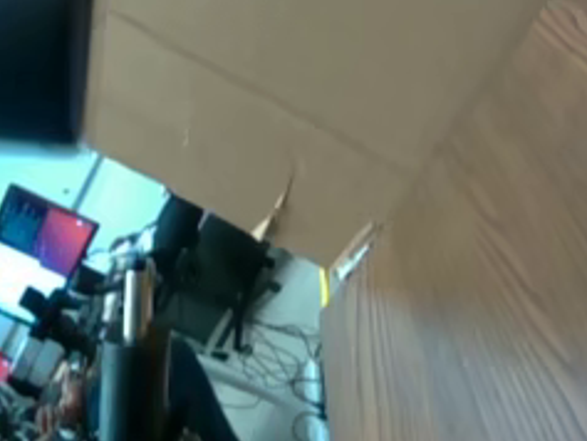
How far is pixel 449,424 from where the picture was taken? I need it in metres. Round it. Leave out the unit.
0.63
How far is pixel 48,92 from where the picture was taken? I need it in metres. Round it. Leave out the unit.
0.05
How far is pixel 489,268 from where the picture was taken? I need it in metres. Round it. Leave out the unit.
0.69
